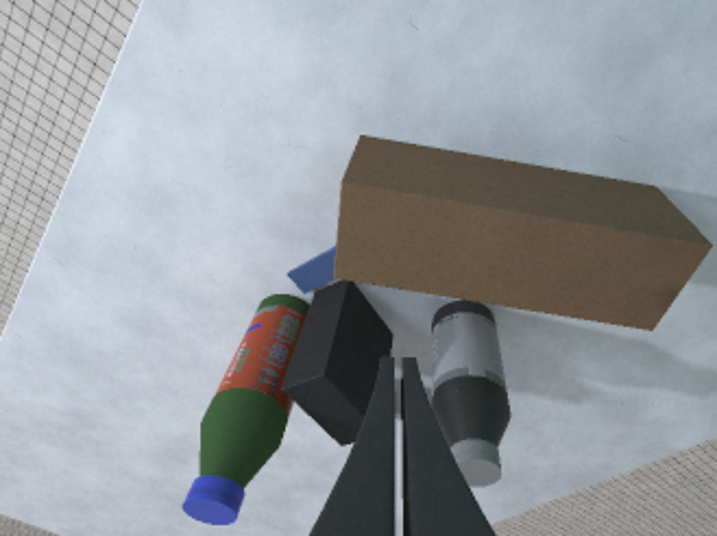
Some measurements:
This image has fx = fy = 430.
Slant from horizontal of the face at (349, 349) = 90 degrees
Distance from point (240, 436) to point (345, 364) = 2.9 inches
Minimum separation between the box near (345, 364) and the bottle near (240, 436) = 0.5 inches
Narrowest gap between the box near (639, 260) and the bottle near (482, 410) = 2.1 inches
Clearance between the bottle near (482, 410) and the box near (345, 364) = 1.3 inches
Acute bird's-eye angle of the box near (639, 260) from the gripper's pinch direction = 7 degrees
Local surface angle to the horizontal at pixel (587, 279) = 0 degrees
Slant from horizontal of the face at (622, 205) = 90 degrees
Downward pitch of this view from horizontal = 54 degrees
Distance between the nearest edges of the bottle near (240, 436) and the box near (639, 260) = 3.5 inches
